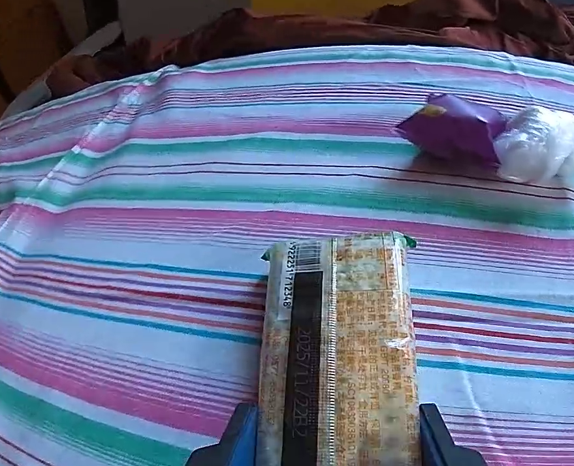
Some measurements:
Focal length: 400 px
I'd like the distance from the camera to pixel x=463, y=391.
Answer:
11.7 centimetres.
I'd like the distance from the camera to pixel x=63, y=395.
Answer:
14.4 centimetres.
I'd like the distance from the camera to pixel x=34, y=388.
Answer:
14.9 centimetres.
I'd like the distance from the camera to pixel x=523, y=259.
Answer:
15.0 centimetres.
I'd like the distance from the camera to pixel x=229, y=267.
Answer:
17.6 centimetres.
